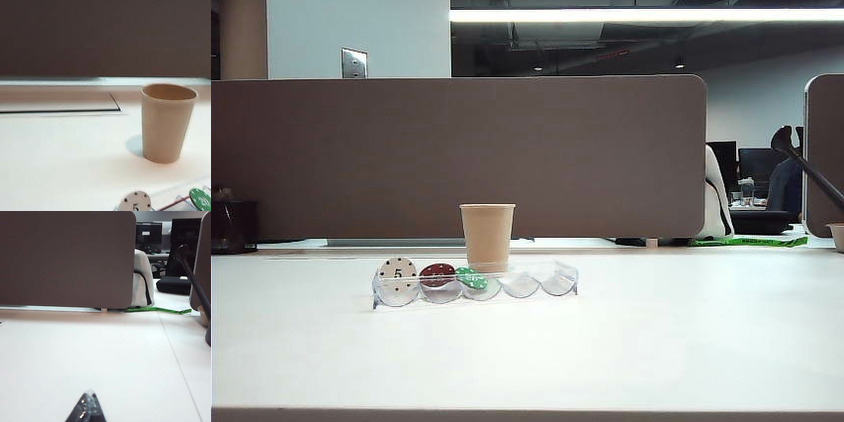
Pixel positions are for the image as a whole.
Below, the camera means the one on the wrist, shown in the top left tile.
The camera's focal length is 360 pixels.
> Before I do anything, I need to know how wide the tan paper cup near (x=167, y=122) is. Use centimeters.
6.0 cm
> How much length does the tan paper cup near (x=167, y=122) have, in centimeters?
10.9 cm
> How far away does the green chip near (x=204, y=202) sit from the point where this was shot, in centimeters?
37.9 cm
